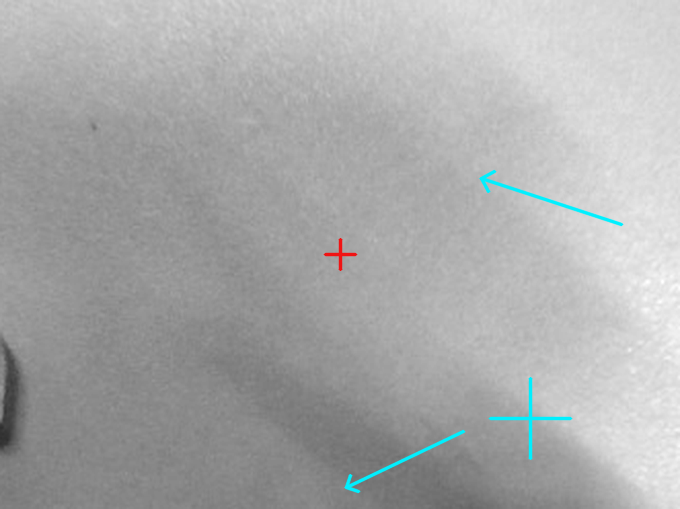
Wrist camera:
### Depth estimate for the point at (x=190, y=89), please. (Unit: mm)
Looks like 165mm.

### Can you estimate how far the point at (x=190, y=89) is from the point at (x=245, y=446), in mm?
Straight line: 73mm.

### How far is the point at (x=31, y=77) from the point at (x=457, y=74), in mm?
About 86mm, straight-line.

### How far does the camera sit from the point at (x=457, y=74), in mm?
Its depth is about 156mm.

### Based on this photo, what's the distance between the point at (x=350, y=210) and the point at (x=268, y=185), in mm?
Just about 17mm.

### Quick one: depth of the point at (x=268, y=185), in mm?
That's 163mm.

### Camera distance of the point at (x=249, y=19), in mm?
About 163mm from the camera.

